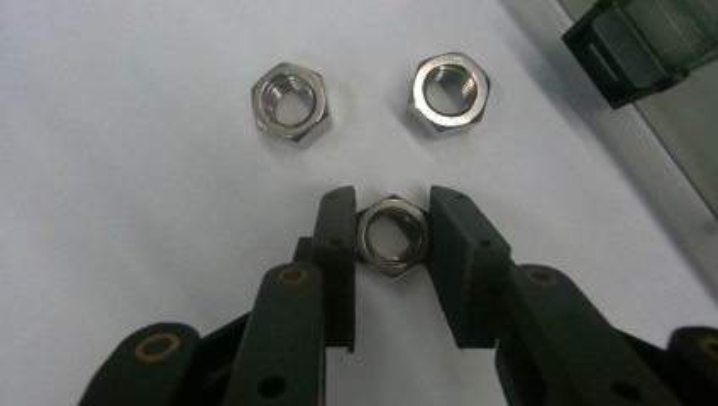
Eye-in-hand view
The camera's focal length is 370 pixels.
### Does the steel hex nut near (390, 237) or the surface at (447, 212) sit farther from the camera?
The steel hex nut near (390, 237)

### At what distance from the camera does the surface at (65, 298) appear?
11.1 centimetres

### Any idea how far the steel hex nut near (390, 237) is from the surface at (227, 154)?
5.5 centimetres

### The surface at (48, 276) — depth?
11.1 centimetres

